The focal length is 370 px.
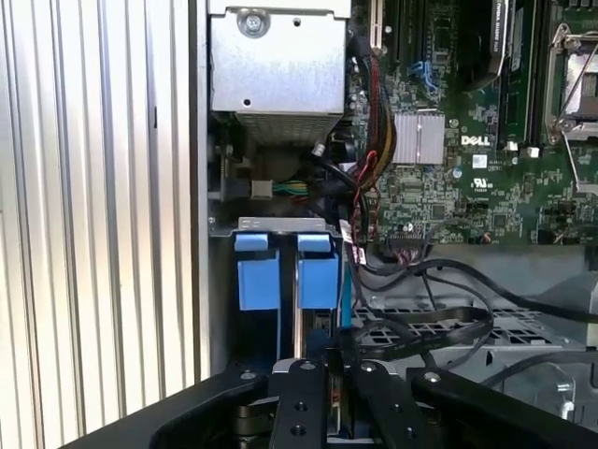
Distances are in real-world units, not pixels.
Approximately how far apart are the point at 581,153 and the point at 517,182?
0.07 meters

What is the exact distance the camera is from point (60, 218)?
32.9cm

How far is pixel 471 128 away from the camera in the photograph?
0.32 m

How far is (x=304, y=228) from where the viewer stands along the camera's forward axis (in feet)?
0.62

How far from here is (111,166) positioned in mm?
328

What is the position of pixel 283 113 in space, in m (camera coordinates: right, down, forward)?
(-0.007, -0.054, 0.173)

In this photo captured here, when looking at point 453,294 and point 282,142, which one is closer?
point 282,142

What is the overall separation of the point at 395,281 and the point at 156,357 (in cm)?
23.6

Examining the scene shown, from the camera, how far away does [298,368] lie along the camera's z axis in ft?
0.35

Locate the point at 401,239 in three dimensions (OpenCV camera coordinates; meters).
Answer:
(0.091, 0.009, 0.327)

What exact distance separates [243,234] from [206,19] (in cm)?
10.0

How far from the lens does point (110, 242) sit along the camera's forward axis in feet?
1.10

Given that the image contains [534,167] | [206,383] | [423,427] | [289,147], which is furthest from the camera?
[534,167]

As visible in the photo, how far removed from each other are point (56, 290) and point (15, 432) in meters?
0.14

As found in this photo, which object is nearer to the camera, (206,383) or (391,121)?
(206,383)

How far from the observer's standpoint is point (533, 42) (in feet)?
1.00

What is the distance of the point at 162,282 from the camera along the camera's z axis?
341 mm

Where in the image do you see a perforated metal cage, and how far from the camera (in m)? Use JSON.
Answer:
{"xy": [438, 326], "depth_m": 0.304}
